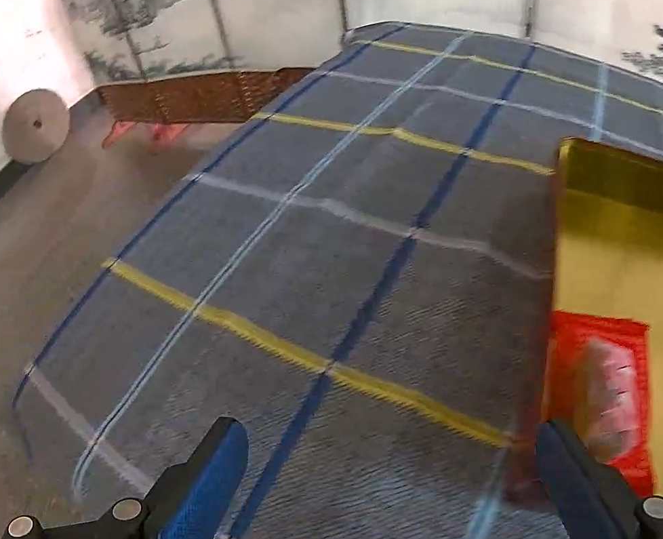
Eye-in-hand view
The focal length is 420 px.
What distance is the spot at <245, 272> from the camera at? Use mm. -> 275 mm.
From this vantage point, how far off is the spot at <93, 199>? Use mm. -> Estimated at 1631 mm.
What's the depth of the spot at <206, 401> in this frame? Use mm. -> About 218 mm.
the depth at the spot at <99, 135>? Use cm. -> 207.9 cm from the camera.
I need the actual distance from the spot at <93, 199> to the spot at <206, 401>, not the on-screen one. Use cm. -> Around 177.6 cm, point to point.
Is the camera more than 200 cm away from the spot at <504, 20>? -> no
